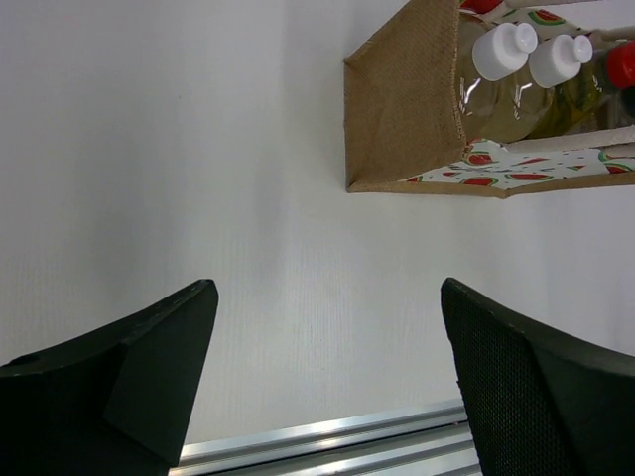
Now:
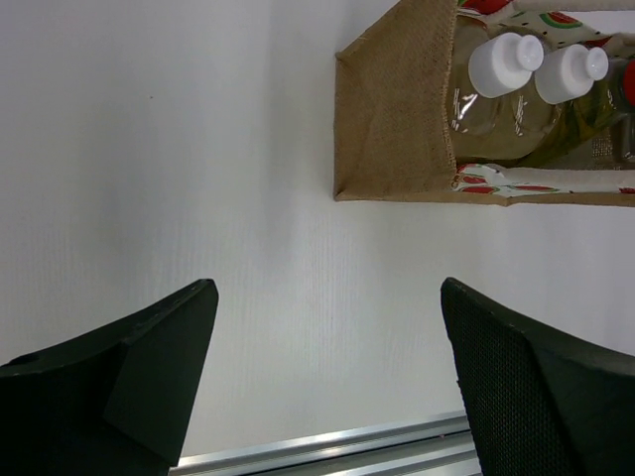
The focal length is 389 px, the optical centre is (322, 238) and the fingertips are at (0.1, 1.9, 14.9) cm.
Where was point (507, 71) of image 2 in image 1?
[507, 55]
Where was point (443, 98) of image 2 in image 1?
[452, 81]
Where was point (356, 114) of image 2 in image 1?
[366, 110]
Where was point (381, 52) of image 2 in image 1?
[388, 52]
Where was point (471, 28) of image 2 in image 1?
[470, 24]
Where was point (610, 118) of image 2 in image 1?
[596, 102]
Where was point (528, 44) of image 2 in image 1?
[524, 30]
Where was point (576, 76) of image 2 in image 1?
[566, 61]
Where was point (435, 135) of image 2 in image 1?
[445, 115]
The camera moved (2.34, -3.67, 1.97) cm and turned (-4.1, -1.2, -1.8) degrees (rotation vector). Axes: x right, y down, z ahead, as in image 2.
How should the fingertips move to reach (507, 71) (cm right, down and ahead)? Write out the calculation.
Same point in image 1: (507, 55)
Lens distortion: small
Corrected for the turn = (507, 55) rotated by (4.1, 1.2, 1.8) degrees = (531, 24)
Disparity in y = 24 - 71 = -47 px
Pixels from centre = 24 - 238 = -214 px
Depth = (focal length * move down - pixels from centre * move ahead) / disparity = (389 * (-3.67) - (-214) * 1.97) / (-47) = (-1427.63 - (-421.58)) / (-47) = -1006.05 / (-47) = 21.4 cm
Right of the camera: about 10.4 cm
Down from the camera: about -9.3 cm
Offset = (right, down, depth) - fingertips = (10.4, -9.3, 21.4) - (0.1, 1.9, 14.9) = (10.3, -11.2, 6.5) cm
Is that point where the fingertips would close? no
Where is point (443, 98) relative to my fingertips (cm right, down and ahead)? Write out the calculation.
Same point in image 1: (452, 81)
Lens distortion: small
Corrected for the turn = (452, 81) rotated by (4.1, 1.2, 1.8) degrees = (471, 51)
Disparity in y = 51 - 98 = -47 px
Pixels from centre = 51 - 238 = -187 px
Depth = (focal length * move down - pixels from centre * move ahead) / disparity = (389 * (-3.67) - (-187) * 1.97) / (-47) = (-1427.63 - (-368.39)) / (-47) = -1059.24 / (-47) = 22.5 cm
Right of the camera = (x - centre x) * depth / focal length = (443 - 322) * 22.5 / 389 = 7.0 cm
Down from the camera = (y - centre y) * depth / focal length = (98 - 238) * 22.5 / 389 = -8.1 cm
Offset = (right, down, depth) - fingertips = (7.0, -8.1, 22.5) - (0.1, 1.9, 14.9) = (6.9, -10.0, 7.6) cm
Is that point where the fingertips would close? no
